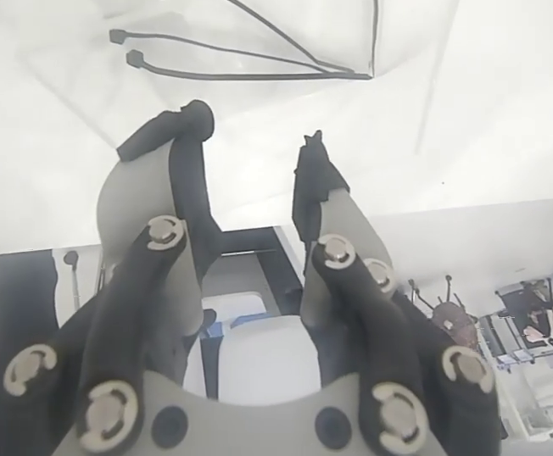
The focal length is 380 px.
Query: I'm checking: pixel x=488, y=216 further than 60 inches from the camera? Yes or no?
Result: yes
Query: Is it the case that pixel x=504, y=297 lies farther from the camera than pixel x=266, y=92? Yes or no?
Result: yes
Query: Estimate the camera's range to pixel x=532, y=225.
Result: 124.2 inches
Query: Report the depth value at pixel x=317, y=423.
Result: 2.7 inches
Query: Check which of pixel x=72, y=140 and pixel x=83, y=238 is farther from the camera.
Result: pixel x=83, y=238
